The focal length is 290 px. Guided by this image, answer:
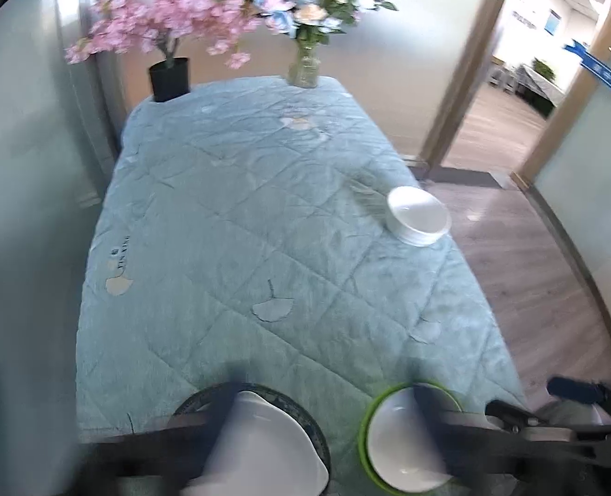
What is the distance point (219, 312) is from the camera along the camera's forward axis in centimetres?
33.6

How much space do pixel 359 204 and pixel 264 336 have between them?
10.66 inches

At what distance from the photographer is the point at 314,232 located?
425mm

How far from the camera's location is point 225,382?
0.28m

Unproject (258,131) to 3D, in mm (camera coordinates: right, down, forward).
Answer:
(-104, -257, 583)

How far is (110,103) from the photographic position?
0.68m

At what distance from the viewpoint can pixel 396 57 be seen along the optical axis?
0.90m

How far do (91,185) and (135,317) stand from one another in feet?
2.71

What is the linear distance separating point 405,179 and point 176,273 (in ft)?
1.46

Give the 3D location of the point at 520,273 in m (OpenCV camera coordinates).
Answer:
(1.041, 0.086, 1.105)

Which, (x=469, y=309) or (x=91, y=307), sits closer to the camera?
(x=91, y=307)

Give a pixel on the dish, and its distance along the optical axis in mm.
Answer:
[254, 468], 222 mm

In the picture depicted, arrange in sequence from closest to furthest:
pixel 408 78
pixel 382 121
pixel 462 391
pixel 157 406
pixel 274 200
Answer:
pixel 157 406
pixel 462 391
pixel 274 200
pixel 408 78
pixel 382 121

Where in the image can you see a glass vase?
[305, 70]

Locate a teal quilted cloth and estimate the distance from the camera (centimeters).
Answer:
[240, 245], 40.0 centimeters

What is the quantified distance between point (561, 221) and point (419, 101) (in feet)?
4.24

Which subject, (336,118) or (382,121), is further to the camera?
(382,121)

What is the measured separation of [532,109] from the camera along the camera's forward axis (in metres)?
3.50

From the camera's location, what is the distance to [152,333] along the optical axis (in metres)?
0.31

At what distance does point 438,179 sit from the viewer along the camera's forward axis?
1417 mm
